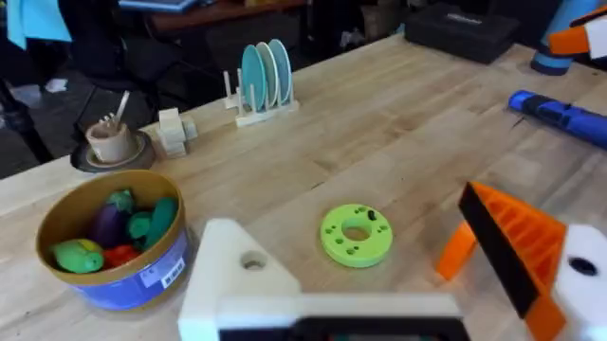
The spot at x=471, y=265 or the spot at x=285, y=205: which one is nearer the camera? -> The spot at x=471, y=265
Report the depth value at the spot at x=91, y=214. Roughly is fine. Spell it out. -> Sixteen inches
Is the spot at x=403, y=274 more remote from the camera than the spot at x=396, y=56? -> No
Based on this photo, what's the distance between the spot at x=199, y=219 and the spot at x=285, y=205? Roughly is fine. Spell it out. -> Five inches
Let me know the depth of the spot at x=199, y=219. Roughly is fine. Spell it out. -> Nineteen inches
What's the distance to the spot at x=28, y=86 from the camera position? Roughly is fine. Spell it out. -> Ninety-two inches
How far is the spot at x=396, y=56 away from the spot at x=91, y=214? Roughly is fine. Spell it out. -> Twenty-nine inches
